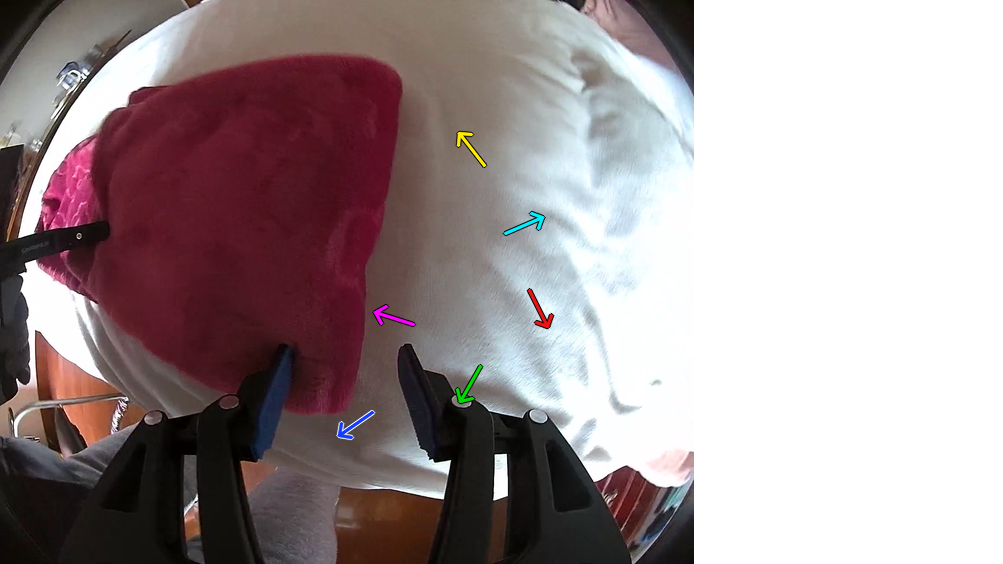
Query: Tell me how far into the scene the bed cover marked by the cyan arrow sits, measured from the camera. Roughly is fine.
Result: 14 centimeters
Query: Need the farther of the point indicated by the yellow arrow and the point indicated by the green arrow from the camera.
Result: The point indicated by the yellow arrow
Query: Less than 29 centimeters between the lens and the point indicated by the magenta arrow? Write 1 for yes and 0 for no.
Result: 1
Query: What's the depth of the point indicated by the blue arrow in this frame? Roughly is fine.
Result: 17 centimeters
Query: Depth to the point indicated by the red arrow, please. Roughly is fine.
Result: 15 centimeters
